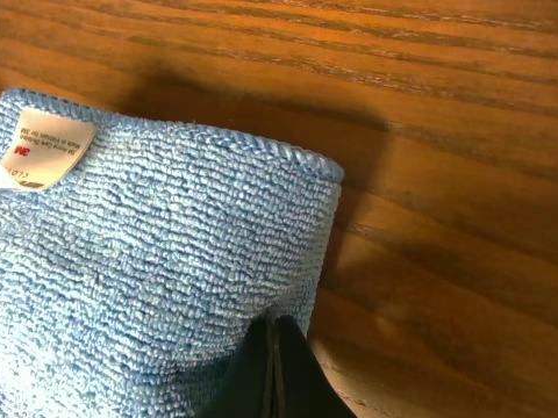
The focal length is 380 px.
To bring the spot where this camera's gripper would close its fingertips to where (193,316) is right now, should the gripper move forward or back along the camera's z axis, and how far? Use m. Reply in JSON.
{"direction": "back", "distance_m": 0.018}

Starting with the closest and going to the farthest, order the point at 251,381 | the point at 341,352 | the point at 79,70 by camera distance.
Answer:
1. the point at 251,381
2. the point at 341,352
3. the point at 79,70

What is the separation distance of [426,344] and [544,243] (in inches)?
1.51

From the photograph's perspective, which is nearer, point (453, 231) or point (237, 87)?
point (453, 231)

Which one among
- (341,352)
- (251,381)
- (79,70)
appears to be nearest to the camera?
(251,381)

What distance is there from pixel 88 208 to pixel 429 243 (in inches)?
3.38

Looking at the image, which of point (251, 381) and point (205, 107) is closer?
point (251, 381)

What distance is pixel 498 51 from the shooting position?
98 mm

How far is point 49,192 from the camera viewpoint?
8.9cm

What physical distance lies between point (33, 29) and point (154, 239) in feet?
0.425

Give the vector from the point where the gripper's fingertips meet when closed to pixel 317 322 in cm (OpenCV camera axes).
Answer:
(1.4, -0.2, 1.5)

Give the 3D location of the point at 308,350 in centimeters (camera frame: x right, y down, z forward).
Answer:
(0.6, 2.8, 7.4)

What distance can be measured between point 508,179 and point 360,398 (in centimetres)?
7.0

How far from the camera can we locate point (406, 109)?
0.341ft

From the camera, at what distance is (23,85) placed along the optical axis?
0.497 ft

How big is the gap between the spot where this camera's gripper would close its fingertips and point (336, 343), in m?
0.023

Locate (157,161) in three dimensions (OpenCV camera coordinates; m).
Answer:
(-0.029, -0.011, 0.088)

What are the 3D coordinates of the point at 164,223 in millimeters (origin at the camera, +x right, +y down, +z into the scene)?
(-25, 3, 83)

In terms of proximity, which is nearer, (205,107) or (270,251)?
(270,251)

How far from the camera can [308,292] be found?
0.320ft

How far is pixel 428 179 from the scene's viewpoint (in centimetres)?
10.2

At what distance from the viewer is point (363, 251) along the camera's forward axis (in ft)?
0.348

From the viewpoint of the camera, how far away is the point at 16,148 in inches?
3.64

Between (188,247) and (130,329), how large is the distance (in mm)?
20

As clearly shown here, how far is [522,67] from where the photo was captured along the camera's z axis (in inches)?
3.77

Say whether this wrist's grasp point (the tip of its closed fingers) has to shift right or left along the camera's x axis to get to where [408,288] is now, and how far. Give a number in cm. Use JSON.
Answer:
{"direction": "right", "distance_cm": 3.8}

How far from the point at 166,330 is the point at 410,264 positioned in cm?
6.5
